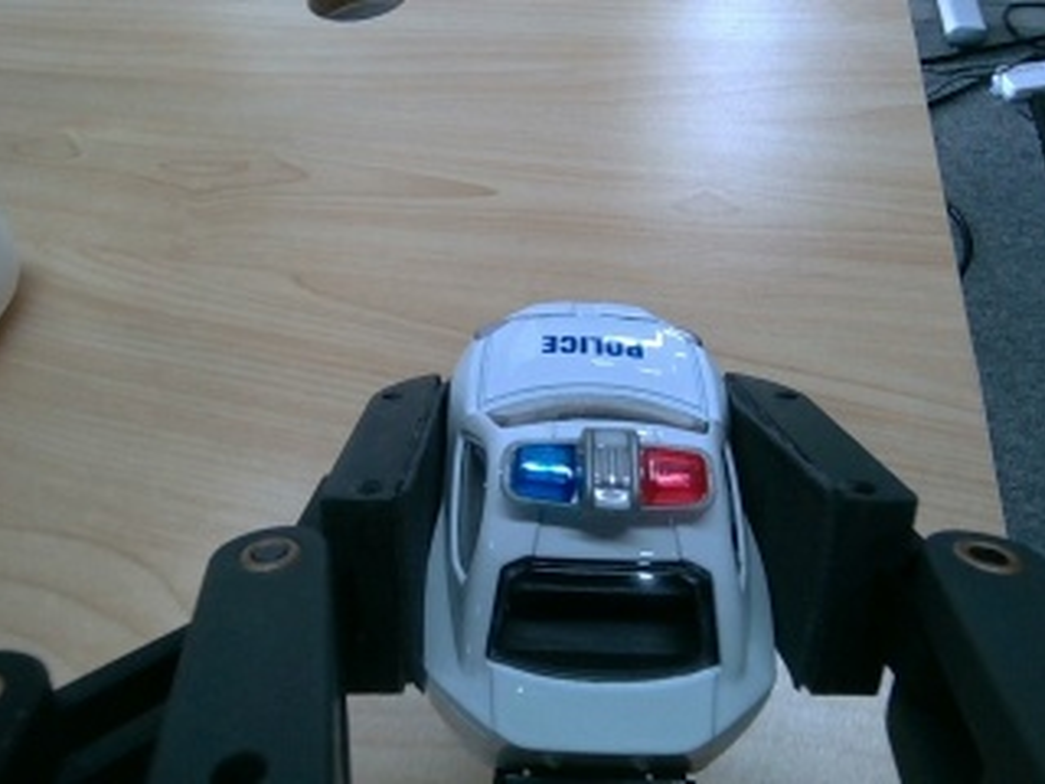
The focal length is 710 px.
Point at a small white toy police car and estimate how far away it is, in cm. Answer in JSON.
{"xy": [602, 622], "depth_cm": 7.5}
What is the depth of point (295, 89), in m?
0.30
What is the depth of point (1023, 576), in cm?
6.4
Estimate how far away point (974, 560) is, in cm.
6.7
